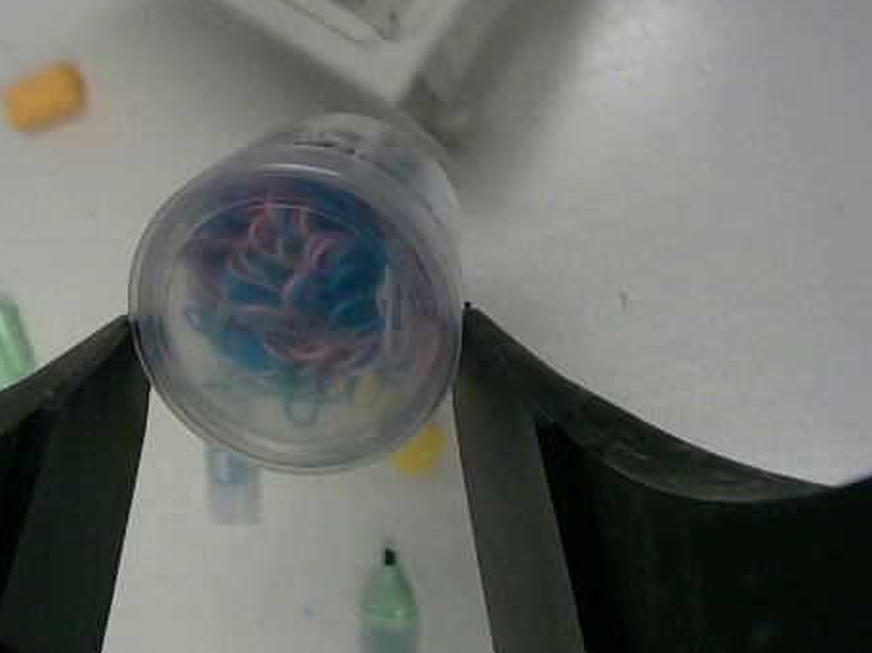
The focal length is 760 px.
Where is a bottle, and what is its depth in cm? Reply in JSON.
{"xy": [390, 606], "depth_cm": 32.1}
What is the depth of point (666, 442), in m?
0.084
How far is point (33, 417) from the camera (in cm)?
9.2
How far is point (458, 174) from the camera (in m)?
0.323
